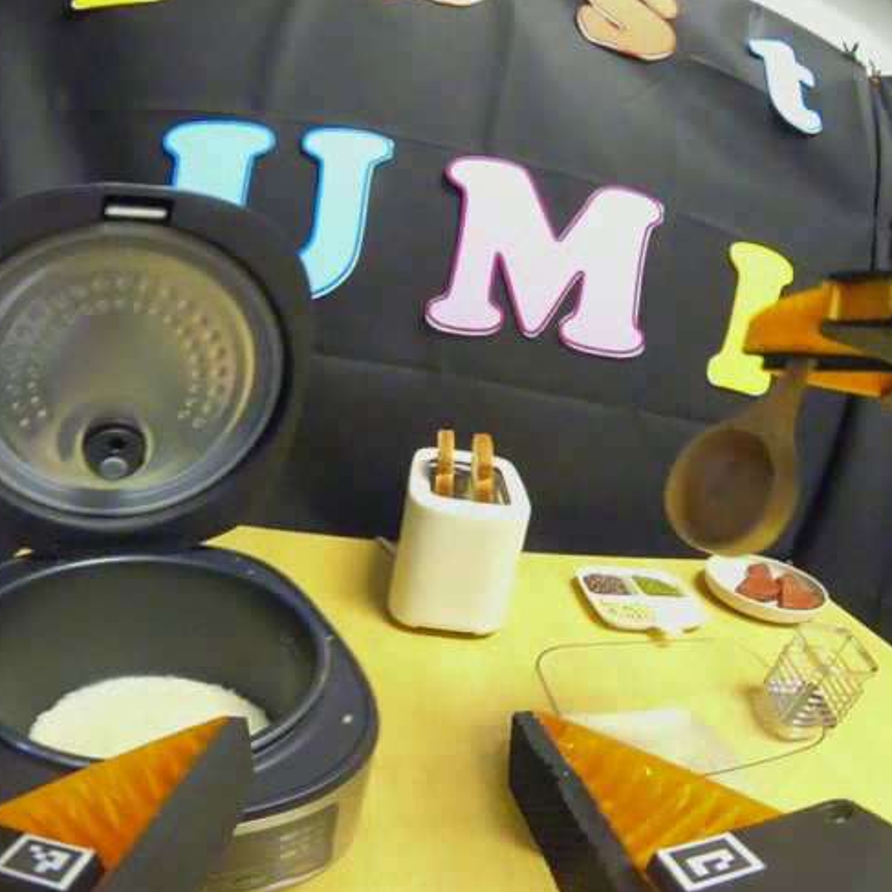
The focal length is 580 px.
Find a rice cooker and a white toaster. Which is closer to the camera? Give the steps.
Rice cooker: pixel (149, 656), depth ≈ 37.7 cm
White toaster: pixel (458, 539), depth ≈ 54.8 cm
Compare the depths: 37.7 < 54.8
Closer: rice cooker
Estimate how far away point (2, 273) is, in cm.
24.7
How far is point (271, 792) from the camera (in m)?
0.201
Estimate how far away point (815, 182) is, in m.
0.743
